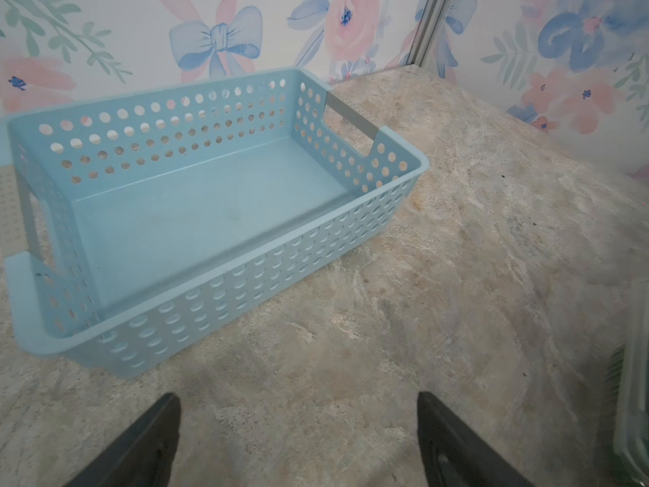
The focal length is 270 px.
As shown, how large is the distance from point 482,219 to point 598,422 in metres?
0.21

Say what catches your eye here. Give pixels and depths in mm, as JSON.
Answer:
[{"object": "light-blue perforated basket", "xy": [253, 294], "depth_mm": 205}]

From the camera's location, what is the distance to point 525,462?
0.20m

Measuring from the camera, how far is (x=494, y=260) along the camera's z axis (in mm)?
323

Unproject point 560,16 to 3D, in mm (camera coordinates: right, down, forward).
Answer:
(422, -383, 538)

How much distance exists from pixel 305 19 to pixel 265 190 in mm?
322

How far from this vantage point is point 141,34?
31.1cm

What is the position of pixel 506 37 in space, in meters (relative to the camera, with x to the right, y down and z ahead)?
(0.372, -0.396, 0.604)

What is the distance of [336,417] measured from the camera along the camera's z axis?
0.20 meters

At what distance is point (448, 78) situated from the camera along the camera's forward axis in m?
0.71

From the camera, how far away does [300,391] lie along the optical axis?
200mm

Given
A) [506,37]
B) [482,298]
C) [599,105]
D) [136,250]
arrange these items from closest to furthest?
1. [136,250]
2. [482,298]
3. [599,105]
4. [506,37]

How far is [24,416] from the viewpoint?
0.16 m

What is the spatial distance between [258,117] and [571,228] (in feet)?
1.40

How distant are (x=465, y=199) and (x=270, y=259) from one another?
1.011ft

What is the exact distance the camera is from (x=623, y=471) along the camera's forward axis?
0.658 feet

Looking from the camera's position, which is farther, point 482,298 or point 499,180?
point 499,180

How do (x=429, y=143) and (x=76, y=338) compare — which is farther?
(x=429, y=143)
